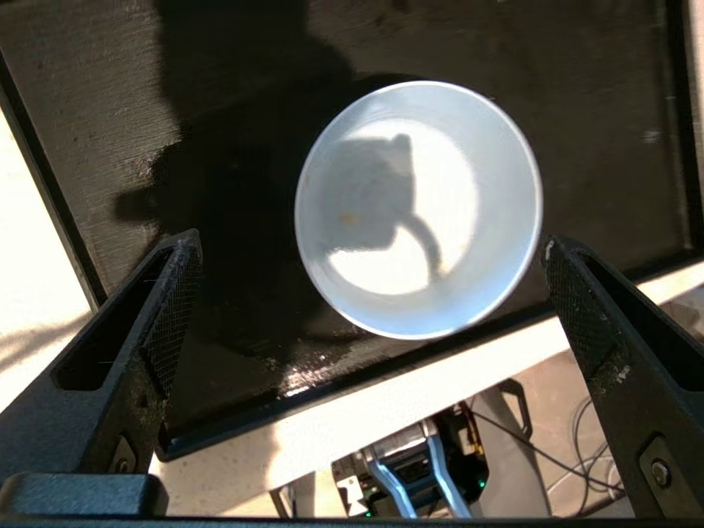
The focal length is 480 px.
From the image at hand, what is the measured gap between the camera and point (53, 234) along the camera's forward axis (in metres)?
0.25

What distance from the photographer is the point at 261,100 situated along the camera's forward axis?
25.4cm

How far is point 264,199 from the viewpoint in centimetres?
26.3

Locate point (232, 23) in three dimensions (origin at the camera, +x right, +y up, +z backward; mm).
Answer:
(-62, 123, -244)

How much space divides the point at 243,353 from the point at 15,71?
0.18 metres

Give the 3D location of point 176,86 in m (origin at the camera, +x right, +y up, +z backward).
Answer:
(-0.091, 0.091, -0.244)

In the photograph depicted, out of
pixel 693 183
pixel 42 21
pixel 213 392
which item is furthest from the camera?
pixel 693 183

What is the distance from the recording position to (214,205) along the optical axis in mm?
257

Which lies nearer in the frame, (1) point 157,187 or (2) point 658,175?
(1) point 157,187

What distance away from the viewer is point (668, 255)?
331 millimetres

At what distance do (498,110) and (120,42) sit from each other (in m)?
0.19

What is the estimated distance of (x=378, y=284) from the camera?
275 mm

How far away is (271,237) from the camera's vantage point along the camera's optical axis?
26.8 centimetres

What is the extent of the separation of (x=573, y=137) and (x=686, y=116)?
0.07m

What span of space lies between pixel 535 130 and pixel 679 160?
0.343ft

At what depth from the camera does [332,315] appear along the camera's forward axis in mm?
284

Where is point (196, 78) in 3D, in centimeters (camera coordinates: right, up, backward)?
(-8.1, 9.6, -24.5)

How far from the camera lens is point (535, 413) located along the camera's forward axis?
1300mm

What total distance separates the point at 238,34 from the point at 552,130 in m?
0.19

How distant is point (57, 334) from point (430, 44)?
0.26 m

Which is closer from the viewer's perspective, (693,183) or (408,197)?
(408,197)

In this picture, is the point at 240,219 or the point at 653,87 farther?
the point at 653,87

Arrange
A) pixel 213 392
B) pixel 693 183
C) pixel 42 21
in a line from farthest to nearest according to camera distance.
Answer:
pixel 693 183 > pixel 213 392 > pixel 42 21
